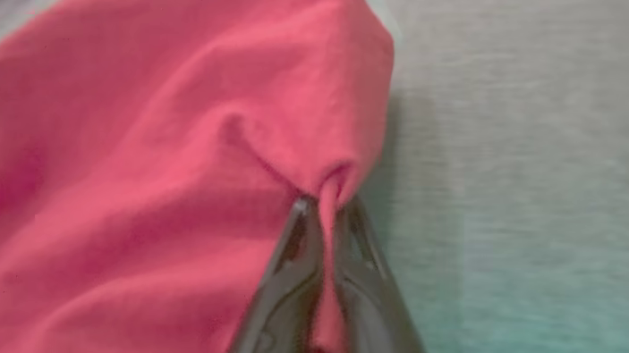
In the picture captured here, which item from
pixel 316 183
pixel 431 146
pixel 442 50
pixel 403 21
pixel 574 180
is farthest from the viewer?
pixel 403 21

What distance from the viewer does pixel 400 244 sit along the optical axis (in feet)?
0.391

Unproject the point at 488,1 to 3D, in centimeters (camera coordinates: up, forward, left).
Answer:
(7.3, 18.0, -7.2)

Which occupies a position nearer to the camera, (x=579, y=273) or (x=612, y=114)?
(x=579, y=273)

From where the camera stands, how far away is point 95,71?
12.5 cm

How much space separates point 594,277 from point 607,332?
1.3 centimetres

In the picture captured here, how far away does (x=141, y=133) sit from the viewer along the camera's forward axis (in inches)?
4.76

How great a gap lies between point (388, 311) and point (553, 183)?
7.4 cm

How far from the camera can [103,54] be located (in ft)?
0.406

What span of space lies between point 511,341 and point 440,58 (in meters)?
0.104

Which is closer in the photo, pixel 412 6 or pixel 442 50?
pixel 442 50

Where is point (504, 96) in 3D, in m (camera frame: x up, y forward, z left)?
(0.026, 0.141, -0.062)

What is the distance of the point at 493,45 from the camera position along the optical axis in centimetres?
15.9

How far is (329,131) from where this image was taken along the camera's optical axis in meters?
0.095

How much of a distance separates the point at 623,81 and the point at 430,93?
58 mm

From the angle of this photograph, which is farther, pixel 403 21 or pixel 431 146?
pixel 403 21

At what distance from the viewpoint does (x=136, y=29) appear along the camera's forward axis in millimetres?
122

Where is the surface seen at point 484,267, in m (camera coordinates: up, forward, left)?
(-0.023, 0.109, -0.042)

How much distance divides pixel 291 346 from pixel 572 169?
94 millimetres

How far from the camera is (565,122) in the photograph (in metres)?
0.129

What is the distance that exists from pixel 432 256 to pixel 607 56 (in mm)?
93

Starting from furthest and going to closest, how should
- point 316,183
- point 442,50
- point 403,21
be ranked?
point 403,21 > point 442,50 > point 316,183

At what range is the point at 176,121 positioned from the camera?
0.117 meters
